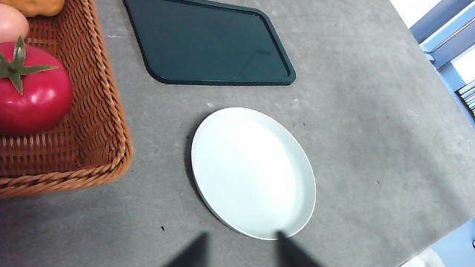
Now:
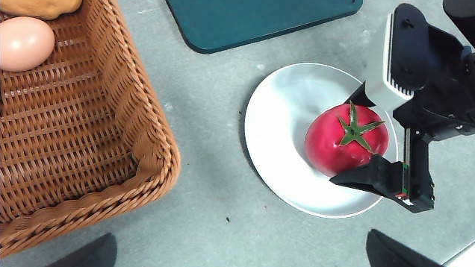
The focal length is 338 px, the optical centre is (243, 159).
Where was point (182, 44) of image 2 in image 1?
[143, 70]
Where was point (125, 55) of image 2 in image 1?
[97, 57]
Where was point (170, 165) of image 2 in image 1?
[123, 156]
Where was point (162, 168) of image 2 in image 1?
[114, 158]
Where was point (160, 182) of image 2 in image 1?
[111, 168]
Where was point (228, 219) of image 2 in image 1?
[162, 228]
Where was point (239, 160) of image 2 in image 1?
[181, 177]
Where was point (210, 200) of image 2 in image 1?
[149, 207]
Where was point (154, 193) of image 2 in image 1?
[102, 178]
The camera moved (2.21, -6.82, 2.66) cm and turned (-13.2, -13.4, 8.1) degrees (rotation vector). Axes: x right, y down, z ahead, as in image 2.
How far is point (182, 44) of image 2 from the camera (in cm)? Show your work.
Same point in image 1: (143, 70)
Lens distortion: small
Without the rotation = (143, 70) rotated by (13.2, 13.4, -8.1) degrees = (202, -3)
Parallax in y = -3 - 44 = -47 px
Pixels from centre = -3 - 159 = -162 px
Depth = (focal length * move down - pixels from centre * move ahead) / parallax = (338 * (-6.82) - (-162) * 2.66) / (-47) = (-2305.16 - (-430.92)) / (-47) = -1874.24 / (-47) = 39.9 cm
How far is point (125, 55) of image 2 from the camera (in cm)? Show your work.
Same point in image 1: (97, 57)
Lens distortion: small
Without the rotation = (97, 57) rotated by (13.2, 13.4, -8.1) degrees = (157, -7)
Parallax in y = -7 - 55 = -62 px
Pixels from centre = -7 - 159 = -166 px
Depth = (focal length * move down - pixels from centre * move ahead) / parallax = (338 * (-6.82) - (-166) * 2.66) / (-62) = (-2305.16 - (-441.56)) / (-62) = -1863.6 / (-62) = 30.1 cm
